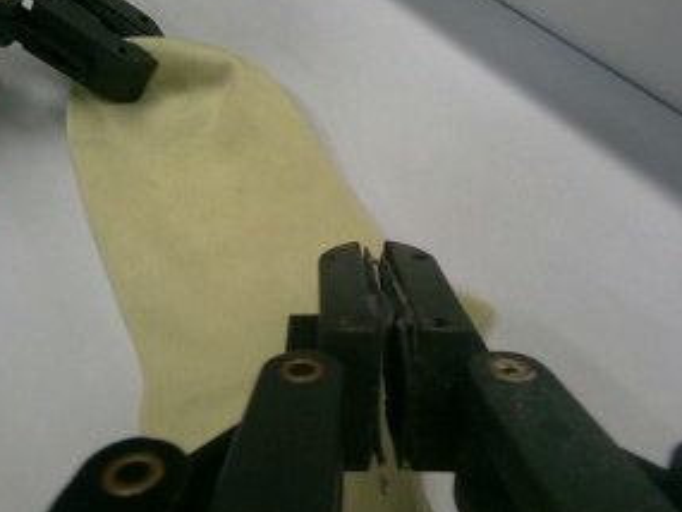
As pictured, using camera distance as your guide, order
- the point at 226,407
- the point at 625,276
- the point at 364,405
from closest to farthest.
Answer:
the point at 364,405, the point at 226,407, the point at 625,276

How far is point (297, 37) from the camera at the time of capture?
0.214 metres

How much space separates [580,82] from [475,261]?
0.269 ft

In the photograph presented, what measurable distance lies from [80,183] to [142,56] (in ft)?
0.163

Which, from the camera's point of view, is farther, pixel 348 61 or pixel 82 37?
pixel 348 61

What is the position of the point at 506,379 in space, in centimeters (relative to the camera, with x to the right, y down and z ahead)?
(2.1, 1.5, 6.6)

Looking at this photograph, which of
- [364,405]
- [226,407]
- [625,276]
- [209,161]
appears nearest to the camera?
[364,405]

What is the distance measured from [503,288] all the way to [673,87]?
85 millimetres

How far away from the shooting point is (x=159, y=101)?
187 millimetres

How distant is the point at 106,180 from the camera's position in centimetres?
17.5

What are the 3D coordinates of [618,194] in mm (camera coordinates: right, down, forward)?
(84, -19, 159)

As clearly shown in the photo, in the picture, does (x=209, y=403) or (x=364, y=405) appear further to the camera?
(x=209, y=403)

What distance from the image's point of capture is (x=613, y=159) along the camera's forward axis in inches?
6.53

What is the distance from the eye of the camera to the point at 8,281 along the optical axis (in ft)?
0.556

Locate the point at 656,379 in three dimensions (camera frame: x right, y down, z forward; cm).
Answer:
(7.9, 3.1, 13.2)

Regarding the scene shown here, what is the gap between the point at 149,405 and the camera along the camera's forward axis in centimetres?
12.9

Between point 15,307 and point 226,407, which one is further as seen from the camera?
point 15,307

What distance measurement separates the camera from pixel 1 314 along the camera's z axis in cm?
16.4

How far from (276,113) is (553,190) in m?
0.096

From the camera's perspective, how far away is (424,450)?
7.2 centimetres

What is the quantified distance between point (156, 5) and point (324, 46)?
0.087m

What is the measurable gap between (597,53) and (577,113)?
23mm

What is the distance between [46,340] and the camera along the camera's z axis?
0.157m
